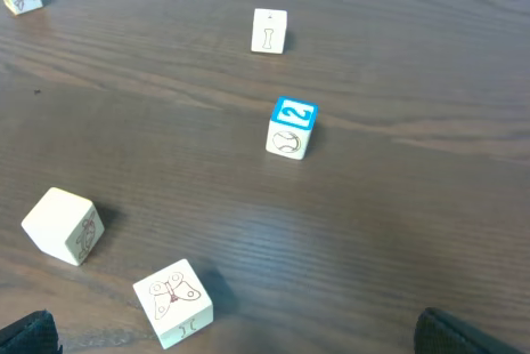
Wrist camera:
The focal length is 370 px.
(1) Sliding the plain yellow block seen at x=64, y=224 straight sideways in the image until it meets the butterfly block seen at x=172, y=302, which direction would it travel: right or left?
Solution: right
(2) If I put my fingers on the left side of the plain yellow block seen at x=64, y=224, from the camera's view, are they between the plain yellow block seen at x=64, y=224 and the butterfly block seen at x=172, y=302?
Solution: no
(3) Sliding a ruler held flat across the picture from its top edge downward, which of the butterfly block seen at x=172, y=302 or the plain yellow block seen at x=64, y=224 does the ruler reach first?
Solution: the plain yellow block
